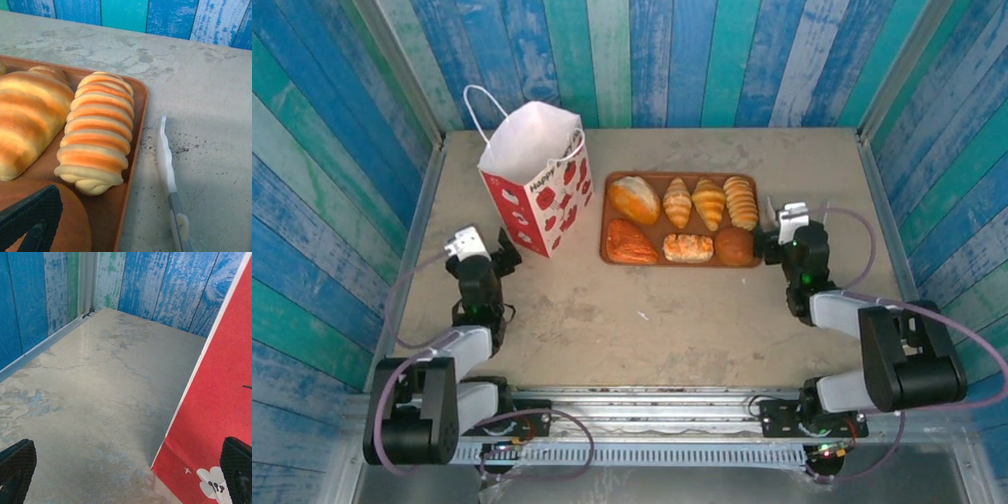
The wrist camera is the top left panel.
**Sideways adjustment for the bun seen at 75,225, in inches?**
Left 2.2 inches.

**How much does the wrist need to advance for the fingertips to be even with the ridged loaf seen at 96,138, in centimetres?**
Approximately 8.2 centimetres.

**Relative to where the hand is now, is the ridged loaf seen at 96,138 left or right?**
Left.

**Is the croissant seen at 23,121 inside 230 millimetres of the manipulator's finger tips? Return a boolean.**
True

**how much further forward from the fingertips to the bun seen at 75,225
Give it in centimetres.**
Approximately 2.0 centimetres.

